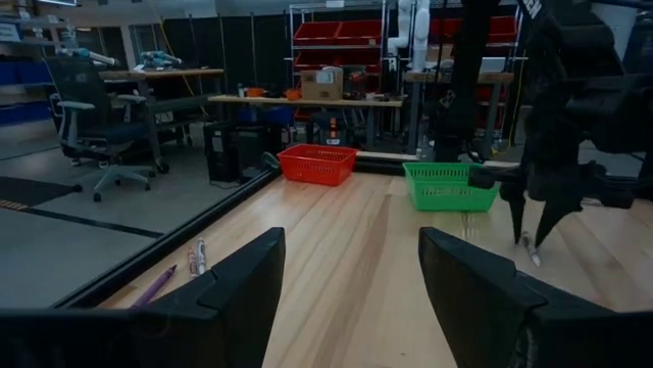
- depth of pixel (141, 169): 303 centimeters
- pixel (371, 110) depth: 258 centimeters
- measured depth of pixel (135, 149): 310 centimeters
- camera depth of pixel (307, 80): 259 centimeters
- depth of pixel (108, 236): 206 centimeters
